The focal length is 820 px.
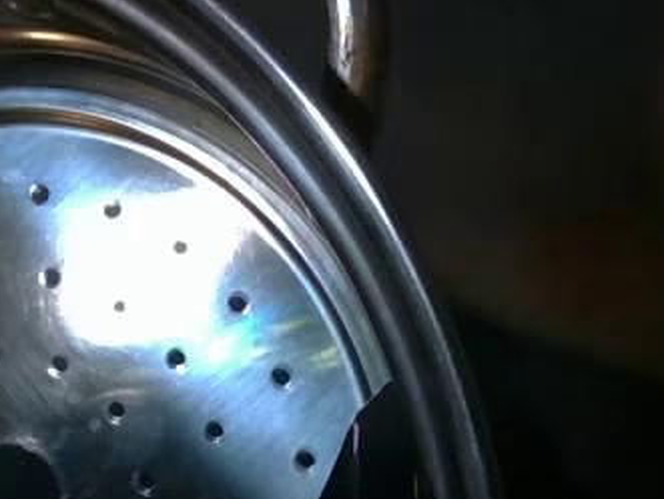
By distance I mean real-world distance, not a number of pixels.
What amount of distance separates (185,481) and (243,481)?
0.012m

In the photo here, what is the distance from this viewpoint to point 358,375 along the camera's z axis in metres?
0.155

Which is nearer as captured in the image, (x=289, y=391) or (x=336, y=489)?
(x=336, y=489)

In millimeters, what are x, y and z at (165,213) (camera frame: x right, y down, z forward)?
(-33, -7, 164)

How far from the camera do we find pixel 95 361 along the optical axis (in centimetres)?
16.7

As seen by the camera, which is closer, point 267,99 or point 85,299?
point 267,99

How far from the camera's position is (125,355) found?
0.543ft

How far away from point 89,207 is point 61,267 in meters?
0.014

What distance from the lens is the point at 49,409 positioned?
169 millimetres

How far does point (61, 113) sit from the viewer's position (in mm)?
167

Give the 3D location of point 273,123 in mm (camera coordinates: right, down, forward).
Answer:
(-7, -16, 104)

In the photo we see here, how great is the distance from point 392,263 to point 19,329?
106mm

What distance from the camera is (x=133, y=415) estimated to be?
16.5 cm

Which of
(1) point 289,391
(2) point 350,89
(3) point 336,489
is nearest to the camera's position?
(3) point 336,489

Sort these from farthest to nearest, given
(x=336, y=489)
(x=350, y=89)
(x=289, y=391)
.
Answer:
(x=289, y=391)
(x=350, y=89)
(x=336, y=489)

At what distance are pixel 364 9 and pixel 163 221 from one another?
2.59 inches

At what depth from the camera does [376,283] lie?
9.5 cm

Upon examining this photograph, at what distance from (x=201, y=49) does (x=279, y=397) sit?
76mm

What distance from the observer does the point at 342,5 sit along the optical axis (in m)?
0.120

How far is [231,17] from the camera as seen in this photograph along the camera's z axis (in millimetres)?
104

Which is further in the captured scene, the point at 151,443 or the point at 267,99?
the point at 151,443

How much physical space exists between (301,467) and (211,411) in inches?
0.84

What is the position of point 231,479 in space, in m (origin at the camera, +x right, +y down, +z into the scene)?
(-0.020, 0.046, 0.161)
